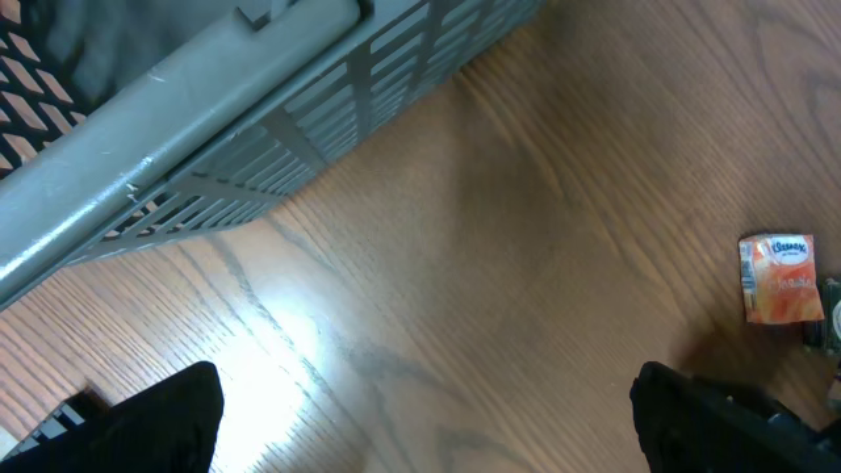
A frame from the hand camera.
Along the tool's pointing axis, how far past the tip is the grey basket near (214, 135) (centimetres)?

Approx. 5.4 centimetres

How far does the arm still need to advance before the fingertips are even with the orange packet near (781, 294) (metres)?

Approx. 0.227 metres

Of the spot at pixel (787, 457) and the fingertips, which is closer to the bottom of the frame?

The spot at pixel (787, 457)

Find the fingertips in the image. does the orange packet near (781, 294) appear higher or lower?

Higher

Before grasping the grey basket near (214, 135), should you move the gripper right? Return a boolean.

False

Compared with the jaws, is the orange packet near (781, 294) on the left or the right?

Right

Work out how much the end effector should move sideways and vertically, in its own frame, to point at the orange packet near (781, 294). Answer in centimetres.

30.0 centimetres to the right; 12.7 centimetres down

